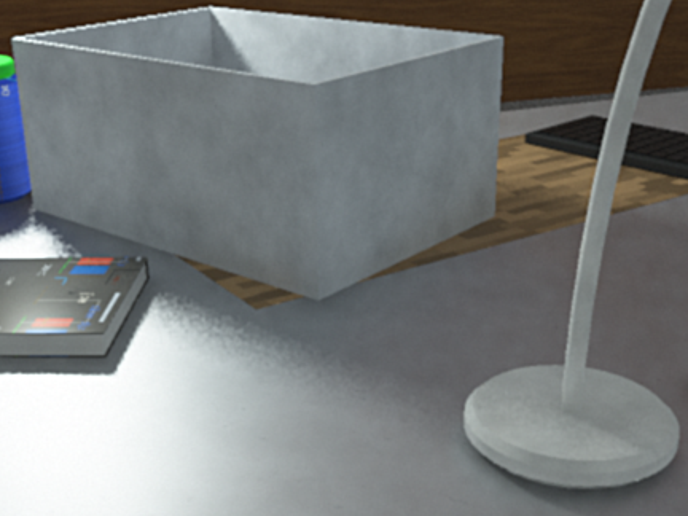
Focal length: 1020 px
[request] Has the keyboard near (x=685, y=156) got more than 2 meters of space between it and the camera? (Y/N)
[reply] N
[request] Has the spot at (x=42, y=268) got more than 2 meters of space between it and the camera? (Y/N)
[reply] N
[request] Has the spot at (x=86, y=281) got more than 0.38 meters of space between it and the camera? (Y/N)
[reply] Y
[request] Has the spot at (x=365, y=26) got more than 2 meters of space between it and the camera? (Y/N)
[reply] N
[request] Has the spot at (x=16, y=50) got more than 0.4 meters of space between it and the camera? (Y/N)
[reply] Y
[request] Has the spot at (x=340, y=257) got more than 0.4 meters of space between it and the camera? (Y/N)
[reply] Y
